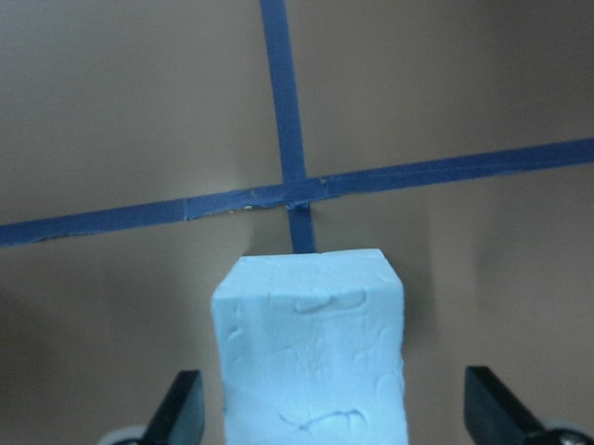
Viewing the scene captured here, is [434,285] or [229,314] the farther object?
[434,285]

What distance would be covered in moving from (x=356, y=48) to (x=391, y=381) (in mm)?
127

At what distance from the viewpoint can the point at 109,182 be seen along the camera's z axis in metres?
0.191

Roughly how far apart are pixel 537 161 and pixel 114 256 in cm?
18.7

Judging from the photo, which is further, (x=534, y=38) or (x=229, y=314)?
(x=534, y=38)

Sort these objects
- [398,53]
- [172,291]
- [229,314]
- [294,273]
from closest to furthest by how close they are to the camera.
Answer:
[229,314] → [294,273] → [398,53] → [172,291]

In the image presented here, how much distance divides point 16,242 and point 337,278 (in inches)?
6.05

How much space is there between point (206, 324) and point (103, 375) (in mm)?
57

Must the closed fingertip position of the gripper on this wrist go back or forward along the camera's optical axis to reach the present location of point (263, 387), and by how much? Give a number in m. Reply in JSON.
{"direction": "back", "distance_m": 0.025}

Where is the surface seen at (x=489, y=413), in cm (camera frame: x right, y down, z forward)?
(5.6, 5.6, 12.6)

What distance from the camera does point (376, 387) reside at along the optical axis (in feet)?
0.437

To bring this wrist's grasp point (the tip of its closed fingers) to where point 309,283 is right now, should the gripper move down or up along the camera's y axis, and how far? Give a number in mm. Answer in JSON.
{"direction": "up", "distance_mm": 38}

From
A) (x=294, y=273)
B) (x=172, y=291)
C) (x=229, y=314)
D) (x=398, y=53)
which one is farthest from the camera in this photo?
(x=172, y=291)

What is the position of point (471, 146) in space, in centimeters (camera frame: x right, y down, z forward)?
(7.1, -3.2, 17.8)

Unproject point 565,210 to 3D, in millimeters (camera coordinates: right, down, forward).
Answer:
(111, -5, 179)

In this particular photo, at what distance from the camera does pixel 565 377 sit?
18.9 cm

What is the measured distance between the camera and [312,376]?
5.27 inches

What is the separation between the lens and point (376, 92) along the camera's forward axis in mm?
178

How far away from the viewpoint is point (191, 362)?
0.657 feet

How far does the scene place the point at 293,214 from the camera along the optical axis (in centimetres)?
18.7

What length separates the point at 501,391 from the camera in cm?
12.5

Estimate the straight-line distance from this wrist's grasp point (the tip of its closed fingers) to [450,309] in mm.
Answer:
64

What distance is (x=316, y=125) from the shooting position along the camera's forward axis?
18.1 cm

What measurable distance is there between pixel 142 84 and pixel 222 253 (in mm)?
80

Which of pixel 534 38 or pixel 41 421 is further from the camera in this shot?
pixel 41 421

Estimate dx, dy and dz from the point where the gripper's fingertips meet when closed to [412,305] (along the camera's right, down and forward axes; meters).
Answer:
(0.038, -0.021, 0.029)

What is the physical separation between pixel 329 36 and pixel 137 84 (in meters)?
0.083
